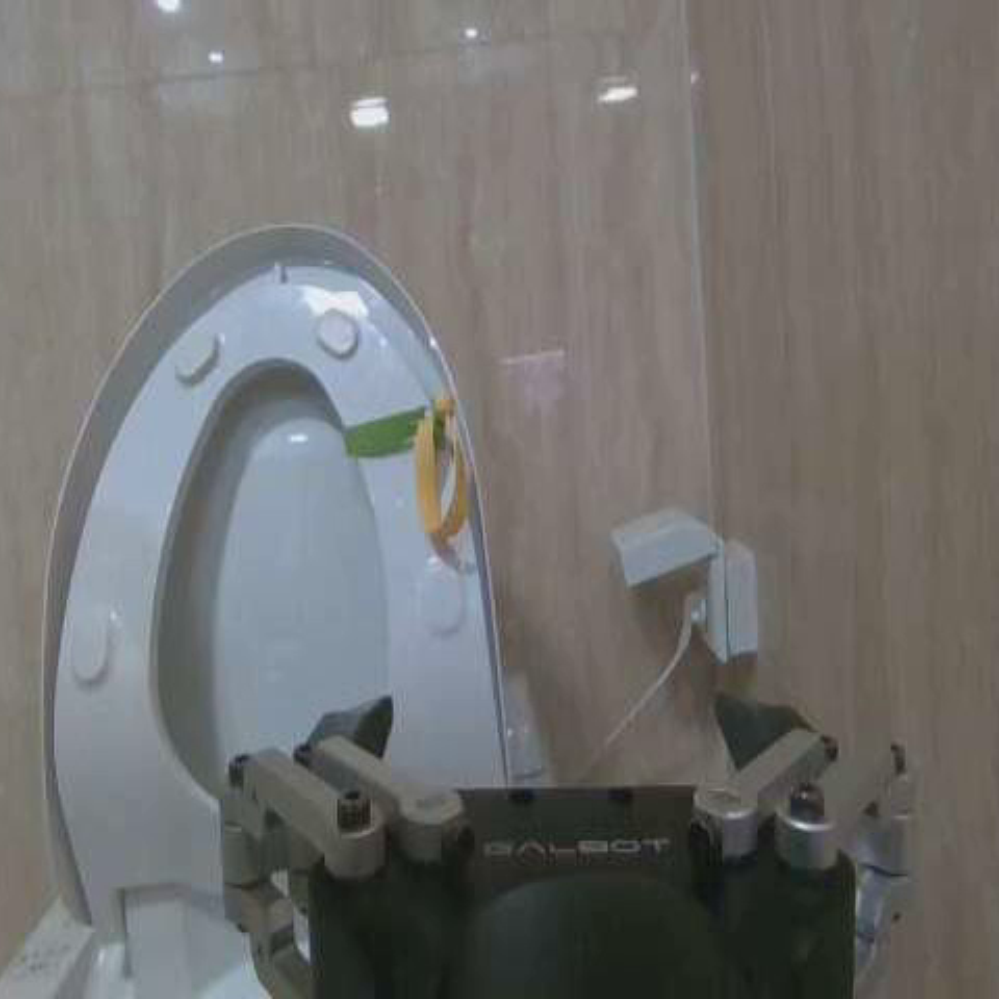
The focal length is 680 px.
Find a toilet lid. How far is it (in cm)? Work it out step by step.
Pixel: (248, 581)
Endpoints: (47, 593), (483, 543)
Apparent size = √((483 - 47)² + (593 - 543)²) = 439 px
True size ≈ 37.3 cm
Distance = focal length × true size / apparent size = 680 × 37.3 / 439 = 57.8 cm
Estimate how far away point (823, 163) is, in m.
0.579
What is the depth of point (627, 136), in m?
0.900
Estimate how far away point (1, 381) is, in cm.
89.0
